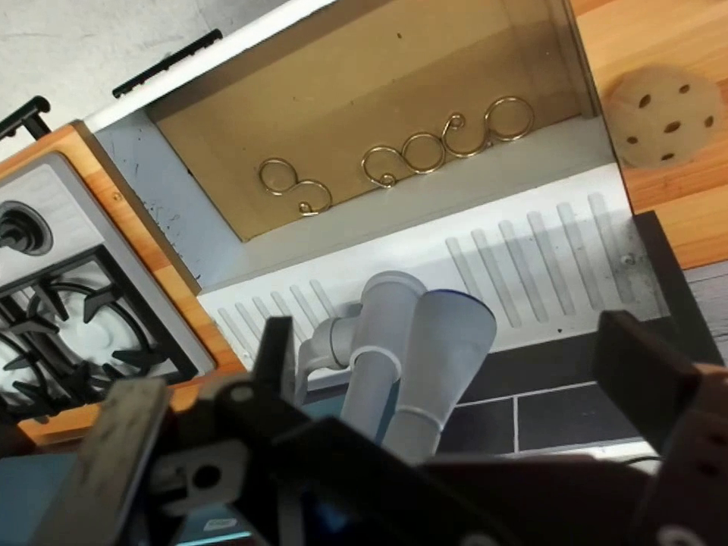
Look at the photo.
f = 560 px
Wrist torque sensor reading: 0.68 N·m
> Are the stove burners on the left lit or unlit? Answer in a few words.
They are unlit.
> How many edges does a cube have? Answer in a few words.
Twelve edges
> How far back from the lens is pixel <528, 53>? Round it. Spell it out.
sixteen inches
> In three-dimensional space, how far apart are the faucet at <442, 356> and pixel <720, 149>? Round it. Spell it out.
eight inches
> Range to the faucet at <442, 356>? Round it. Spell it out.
ten inches
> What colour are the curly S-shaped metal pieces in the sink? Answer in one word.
Gold
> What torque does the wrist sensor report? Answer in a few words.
0.68 N·m
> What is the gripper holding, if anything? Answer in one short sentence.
The gripper does not appear to be holding anything.
